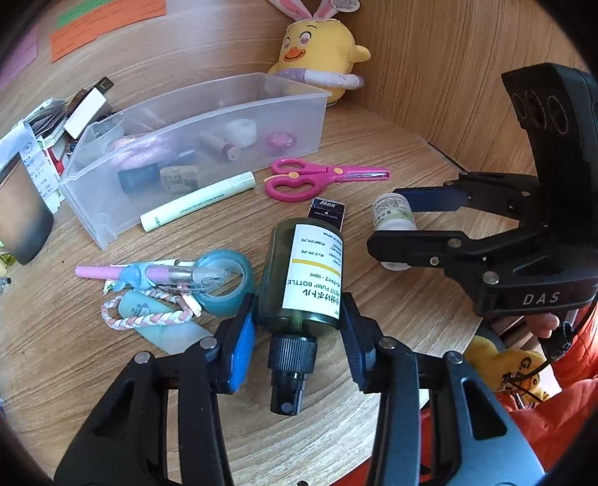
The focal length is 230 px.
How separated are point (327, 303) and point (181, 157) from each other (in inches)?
5.99

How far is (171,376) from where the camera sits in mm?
61

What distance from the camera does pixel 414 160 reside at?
10.26 inches

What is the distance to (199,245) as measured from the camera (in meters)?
0.16

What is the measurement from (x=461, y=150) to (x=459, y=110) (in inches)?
2.48

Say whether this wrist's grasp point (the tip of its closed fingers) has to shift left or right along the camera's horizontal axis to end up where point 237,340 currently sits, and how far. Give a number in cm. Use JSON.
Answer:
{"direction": "left", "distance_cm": 2.3}

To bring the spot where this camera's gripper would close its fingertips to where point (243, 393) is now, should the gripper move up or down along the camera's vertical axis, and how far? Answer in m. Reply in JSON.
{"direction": "down", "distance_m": 0.045}

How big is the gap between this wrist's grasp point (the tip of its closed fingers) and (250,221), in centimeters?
7.8

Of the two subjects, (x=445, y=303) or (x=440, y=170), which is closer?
(x=445, y=303)

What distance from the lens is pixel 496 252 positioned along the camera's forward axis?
7.3cm

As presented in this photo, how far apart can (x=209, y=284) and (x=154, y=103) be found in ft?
0.84

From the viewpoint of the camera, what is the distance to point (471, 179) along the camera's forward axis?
0.452 feet

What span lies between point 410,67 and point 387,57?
4.9cm

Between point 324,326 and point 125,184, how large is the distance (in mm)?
169

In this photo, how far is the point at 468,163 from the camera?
0.868 ft

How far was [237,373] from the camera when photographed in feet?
0.22

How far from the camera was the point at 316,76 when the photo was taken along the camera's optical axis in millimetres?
269

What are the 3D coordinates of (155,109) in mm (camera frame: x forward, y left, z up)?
(216, 184, 169)

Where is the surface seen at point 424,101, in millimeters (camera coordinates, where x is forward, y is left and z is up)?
(275, -199, 223)

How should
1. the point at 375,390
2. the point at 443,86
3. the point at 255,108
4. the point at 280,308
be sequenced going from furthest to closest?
the point at 443,86 → the point at 255,108 → the point at 280,308 → the point at 375,390

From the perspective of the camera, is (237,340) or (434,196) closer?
(237,340)

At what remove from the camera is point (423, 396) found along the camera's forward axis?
0.10 metres

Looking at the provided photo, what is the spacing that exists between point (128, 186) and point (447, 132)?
1.327 feet

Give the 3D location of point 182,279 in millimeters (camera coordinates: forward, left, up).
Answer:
(114, 65, -20)

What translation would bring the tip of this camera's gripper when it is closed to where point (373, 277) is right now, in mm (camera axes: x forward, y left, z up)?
(20, -51, 11)

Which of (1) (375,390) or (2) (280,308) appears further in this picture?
(2) (280,308)

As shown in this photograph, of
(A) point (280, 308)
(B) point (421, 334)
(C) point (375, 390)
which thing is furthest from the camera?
(B) point (421, 334)
